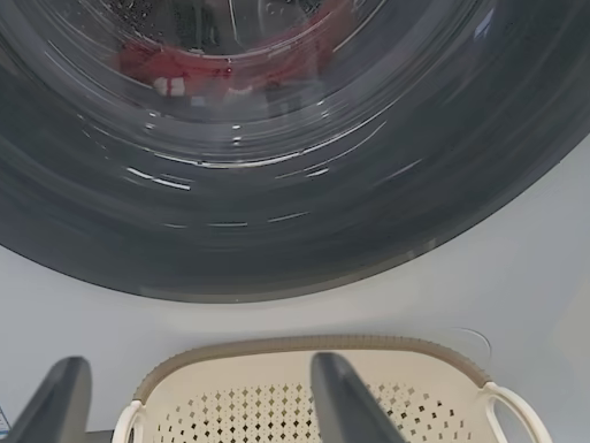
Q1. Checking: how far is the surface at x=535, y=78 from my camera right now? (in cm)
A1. 32.3 centimetres

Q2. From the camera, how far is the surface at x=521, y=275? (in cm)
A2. 45.3 centimetres

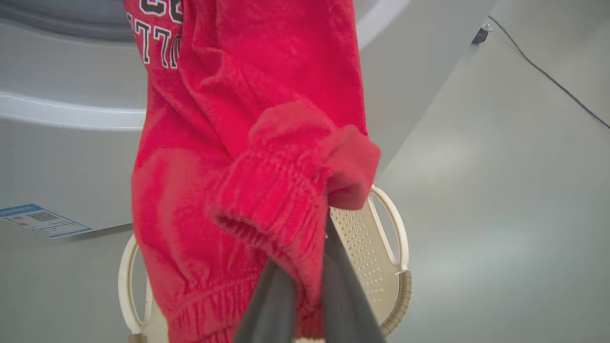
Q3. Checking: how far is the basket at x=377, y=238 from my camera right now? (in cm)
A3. 27.6 centimetres

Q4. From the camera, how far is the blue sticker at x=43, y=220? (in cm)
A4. 28.5 centimetres

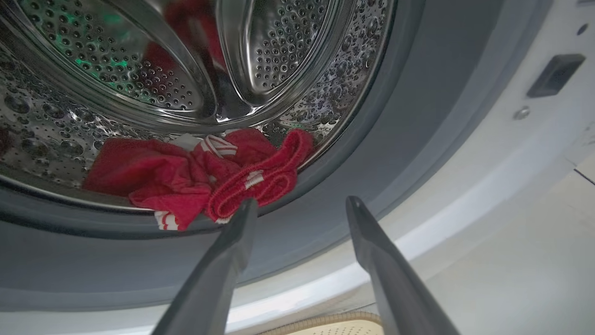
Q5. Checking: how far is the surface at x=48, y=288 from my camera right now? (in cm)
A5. 12.6 centimetres

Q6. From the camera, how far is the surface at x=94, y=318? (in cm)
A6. 13.3 centimetres

